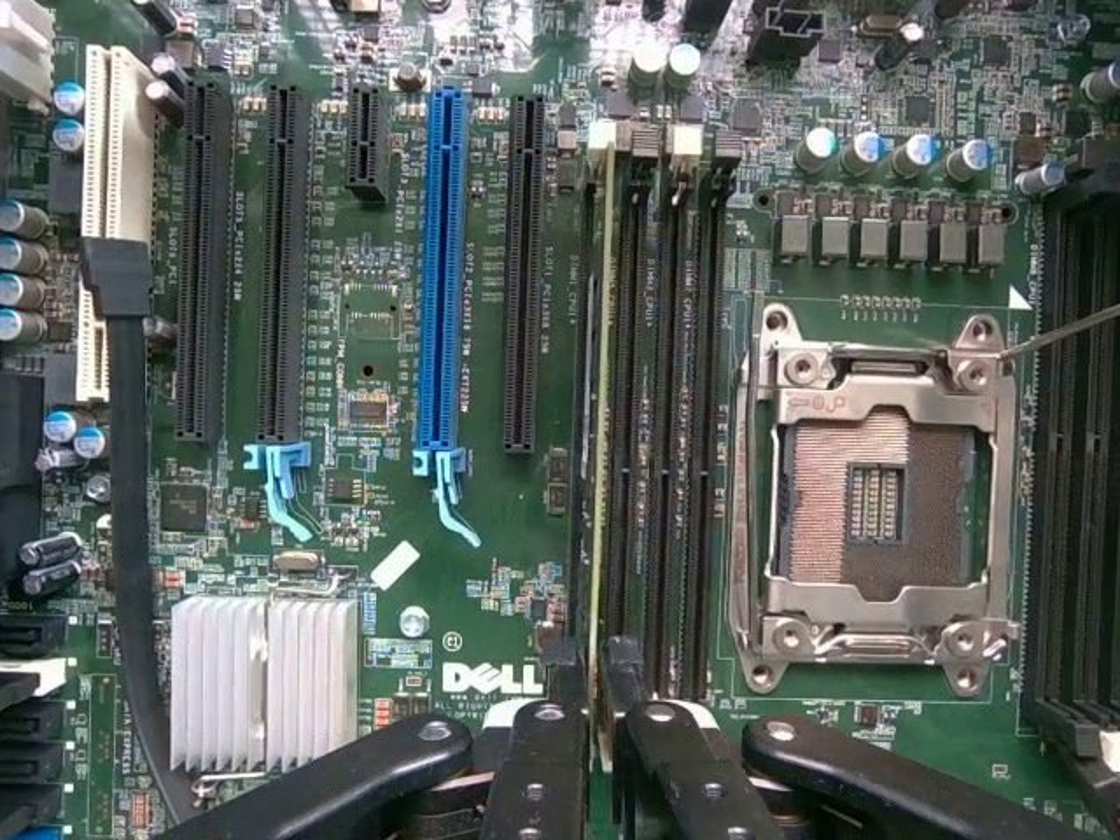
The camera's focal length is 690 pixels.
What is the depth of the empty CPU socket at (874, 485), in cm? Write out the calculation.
Physical size ≈ 8.3 cm
Opposite edges: (871, 662), (877, 345)
Size in the image = sqrt((877 - 871)^2 + (662 - 345)^2) = 317 px
Distance = focal length * physical size / size in the image = 690 * 8.3 / 317 = 18.1 cm
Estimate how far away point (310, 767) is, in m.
0.09
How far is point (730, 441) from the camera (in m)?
0.18
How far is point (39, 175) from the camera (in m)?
0.18
